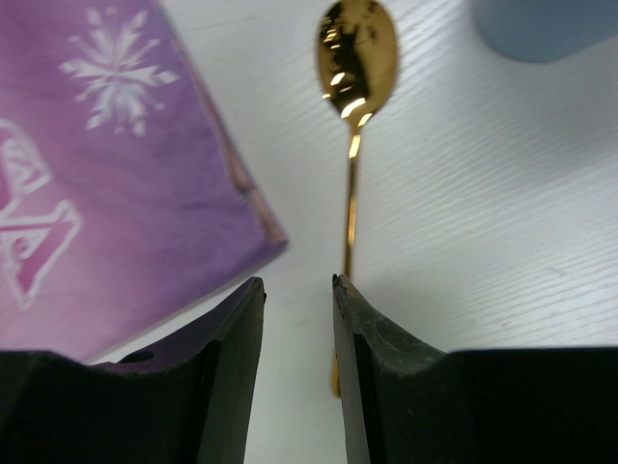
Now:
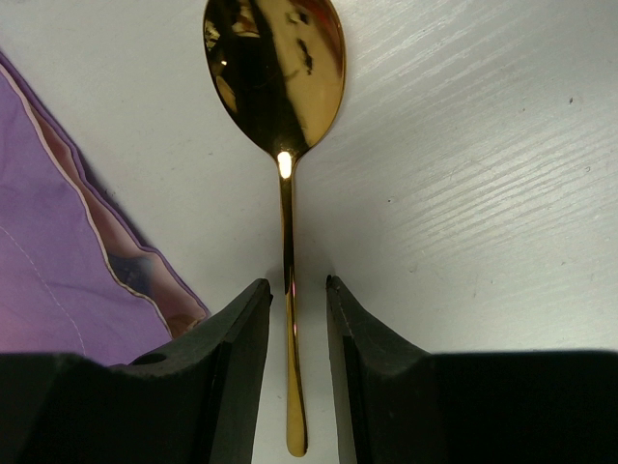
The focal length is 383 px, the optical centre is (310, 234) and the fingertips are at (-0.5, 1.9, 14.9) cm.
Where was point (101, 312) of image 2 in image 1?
[215, 224]
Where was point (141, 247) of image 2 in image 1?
[248, 183]
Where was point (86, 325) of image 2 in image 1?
[200, 237]
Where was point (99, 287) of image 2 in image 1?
[218, 203]
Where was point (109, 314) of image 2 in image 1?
[220, 225]
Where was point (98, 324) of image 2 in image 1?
[210, 235]
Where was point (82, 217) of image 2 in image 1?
[216, 150]
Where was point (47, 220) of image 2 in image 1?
[191, 155]
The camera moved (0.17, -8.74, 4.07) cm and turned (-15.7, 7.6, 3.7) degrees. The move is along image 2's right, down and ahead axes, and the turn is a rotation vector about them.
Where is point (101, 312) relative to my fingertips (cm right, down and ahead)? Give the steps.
In image 1: (215, 224)
Lens distortion: small
Corrected for the turn = (215, 224) rotated by (15.7, -7.6, -3.7) degrees = (149, 121)
Disparity in y = 121 - 312 = -191 px
Pixels from centre = 121 - 234 = -113 px
Depth = (focal length × move down - pixels from centre × move ahead) / disparity = (383 × (-8.74) - (-113) × 4.07) / (-191) = (-3347.42 - (-459.91)) / (-191) = -2887.51 / (-191) = 15.1 cm
Right of the camera = (x - centre x) × depth / focal length = (101 - 310) × 15.1 / 383 = -8.2 cm
Down from the camera = (y - centre y) × depth / focal length = (312 - 234) × 15.1 / 383 = 3.1 cm
Offset = (right, down, depth) - fingertips = (-8.2, 3.1, 15.1) - (-0.5, 1.9, 14.9) = (-7.7, 1.2, 0.2) cm
Between the fingers? no
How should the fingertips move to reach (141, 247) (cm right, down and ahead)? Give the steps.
In image 1: (248, 183)
Lens distortion: small
Corrected for the turn = (248, 183) rotated by (15.7, -7.6, -3.7) degrees = (180, 72)
Disparity in y = 72 - 247 = -175 px
Pixels from centre = 72 - 234 = -162 px
Depth = (focal length × move down - pixels from centre × move ahead) / disparity = (383 × (-8.74) - (-162) × 4.07) / (-175) = (-3347.42 - (-659.34)) / (-175) = -2688.08 / (-175) = 15.4 cm
Right of the camera = (x - centre x) × depth / focal length = (141 - 310) × 15.4 / 383 = -6.8 cm
Down from the camera = (y - centre y) × depth / focal length = (247 - 234) × 15.4 / 383 = 0.5 cm
Offset = (right, down, depth) - fingertips = (-6.8, 0.5, 15.4) - (-0.5, 1.9, 14.9) = (-6.3, -1.4, 0.5) cm
Between the fingers? no
